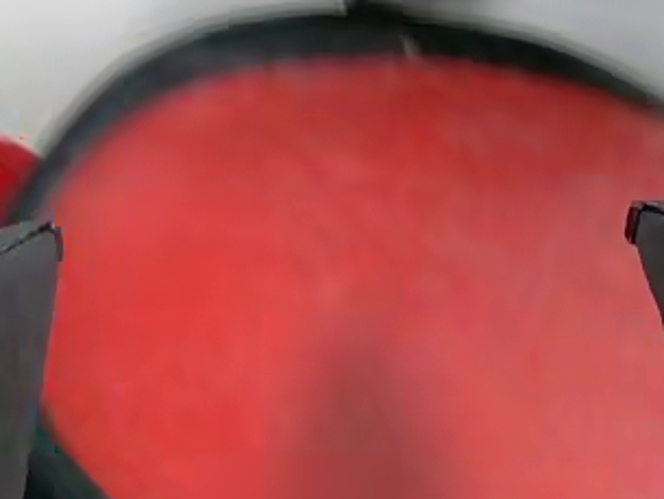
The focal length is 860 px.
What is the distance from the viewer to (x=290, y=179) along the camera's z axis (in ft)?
0.629

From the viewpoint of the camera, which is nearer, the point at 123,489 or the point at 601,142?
the point at 123,489

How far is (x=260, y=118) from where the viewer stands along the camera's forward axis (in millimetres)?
201

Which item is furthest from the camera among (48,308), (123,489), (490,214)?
(490,214)

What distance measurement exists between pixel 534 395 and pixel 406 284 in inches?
1.28

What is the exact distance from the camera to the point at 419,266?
18.3 cm

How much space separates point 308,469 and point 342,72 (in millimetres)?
104

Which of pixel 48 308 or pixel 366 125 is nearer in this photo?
pixel 48 308

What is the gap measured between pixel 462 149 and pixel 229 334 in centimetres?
7.6

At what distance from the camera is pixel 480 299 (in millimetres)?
180

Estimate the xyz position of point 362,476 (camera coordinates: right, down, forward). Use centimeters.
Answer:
(0.5, 3.8, 15.1)

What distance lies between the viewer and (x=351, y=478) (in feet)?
0.492

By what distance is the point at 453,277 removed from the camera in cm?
18.3

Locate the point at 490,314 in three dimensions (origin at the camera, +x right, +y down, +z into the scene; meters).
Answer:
(0.032, 0.013, 0.178)

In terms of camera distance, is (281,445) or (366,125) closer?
(281,445)

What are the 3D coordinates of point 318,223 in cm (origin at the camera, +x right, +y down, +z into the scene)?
(-0.3, -0.6, 18.6)

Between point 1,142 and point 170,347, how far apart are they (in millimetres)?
72

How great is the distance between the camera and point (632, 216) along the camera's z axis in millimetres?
111

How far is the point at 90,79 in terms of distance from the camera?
22.0 centimetres

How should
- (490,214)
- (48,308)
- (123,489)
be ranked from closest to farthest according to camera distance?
1. (48,308)
2. (123,489)
3. (490,214)

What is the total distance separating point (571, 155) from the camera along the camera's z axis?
0.684ft

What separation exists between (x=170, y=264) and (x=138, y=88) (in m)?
0.052

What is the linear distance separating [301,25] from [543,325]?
9.9 centimetres
